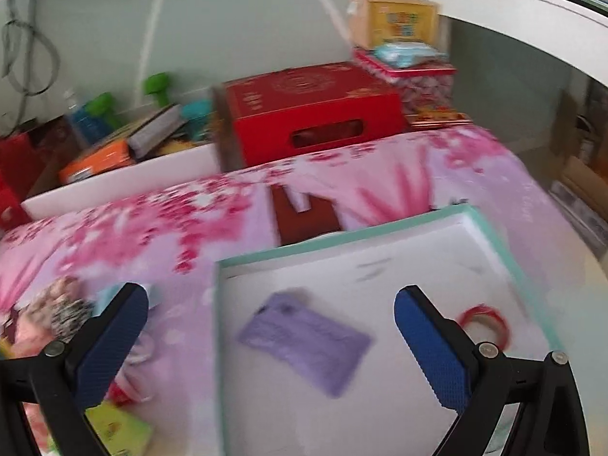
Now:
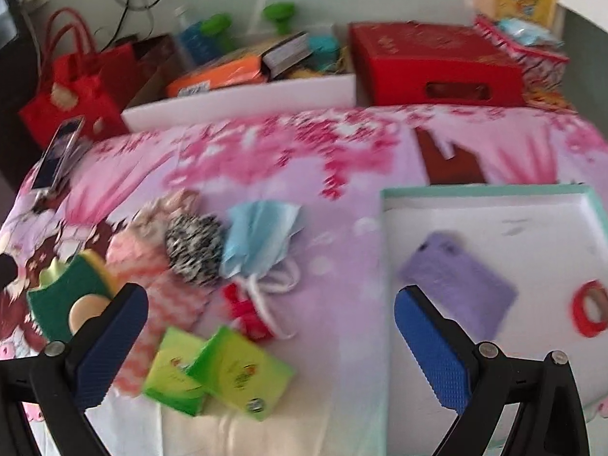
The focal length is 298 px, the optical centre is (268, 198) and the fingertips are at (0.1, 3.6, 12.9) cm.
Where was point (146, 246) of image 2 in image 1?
[38, 329]
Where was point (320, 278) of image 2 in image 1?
[172, 347]
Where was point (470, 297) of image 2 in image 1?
[309, 354]
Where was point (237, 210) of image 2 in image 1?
[104, 292]
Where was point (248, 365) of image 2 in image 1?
[111, 423]
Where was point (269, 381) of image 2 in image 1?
[132, 436]
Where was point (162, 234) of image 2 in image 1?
[50, 318]
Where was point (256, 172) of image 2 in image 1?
[125, 253]
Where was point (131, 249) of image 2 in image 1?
[27, 333]
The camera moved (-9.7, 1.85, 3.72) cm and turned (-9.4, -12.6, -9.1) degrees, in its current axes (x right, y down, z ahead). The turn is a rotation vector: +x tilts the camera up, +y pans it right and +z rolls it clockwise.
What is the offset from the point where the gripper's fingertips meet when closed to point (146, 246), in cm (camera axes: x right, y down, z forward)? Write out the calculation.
In image 1: (38, 329)
Lens distortion: too large to triangulate
Depth by eye ≈ 26.4 cm
Right of the camera ≈ -11.6 cm
Down from the camera ≈ 4.6 cm
From the fingertips = (right, down, depth) - fingertips = (-11.6, 4.6, 26.4) - (0.1, 3.6, 12.9) = (-11.7, 1.0, 13.5) cm
Would closing now pinch that exact spot? no
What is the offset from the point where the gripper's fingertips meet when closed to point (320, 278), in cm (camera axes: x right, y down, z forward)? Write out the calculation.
In image 1: (172, 347)
Lens distortion: too large to triangulate
Depth by eye ≈ 25.1 cm
Right of the camera ≈ 4.6 cm
Down from the camera ≈ 7.0 cm
From the fingertips = (right, down, depth) - fingertips = (4.6, 7.0, 25.1) - (0.1, 3.6, 12.9) = (4.5, 3.4, 12.2) cm
Would closing now pinch that exact spot? no
